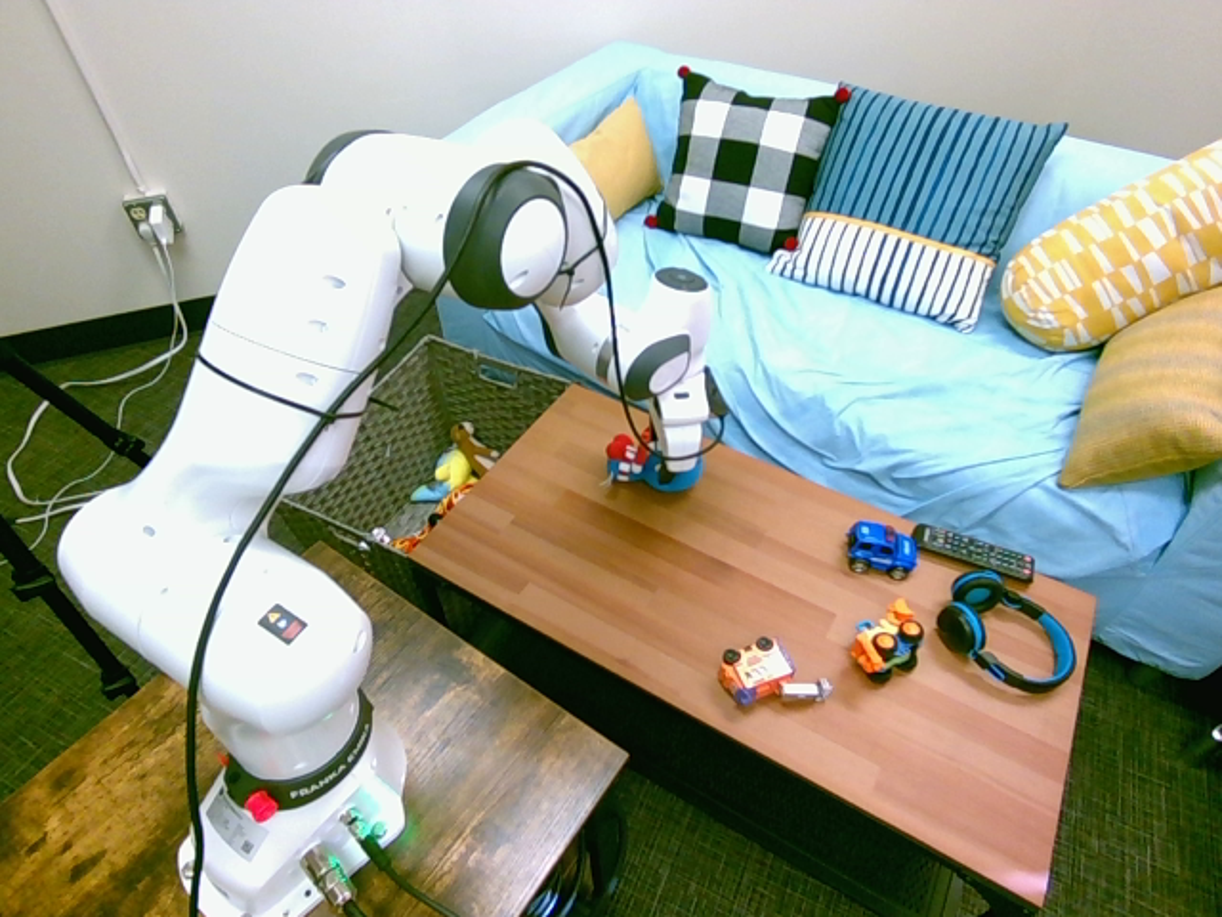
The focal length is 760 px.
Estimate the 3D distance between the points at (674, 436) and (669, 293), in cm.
19.8
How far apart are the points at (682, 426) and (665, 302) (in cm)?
17.9
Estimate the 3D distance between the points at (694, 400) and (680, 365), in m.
0.088
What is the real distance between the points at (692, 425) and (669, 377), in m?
0.114
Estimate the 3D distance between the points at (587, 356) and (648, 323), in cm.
8.4
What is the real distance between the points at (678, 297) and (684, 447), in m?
0.215
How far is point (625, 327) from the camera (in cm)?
90.5
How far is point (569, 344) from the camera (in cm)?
93.0
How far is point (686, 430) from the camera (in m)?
1.006
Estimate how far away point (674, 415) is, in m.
0.988
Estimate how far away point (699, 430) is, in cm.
100.9
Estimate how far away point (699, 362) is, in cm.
99.6
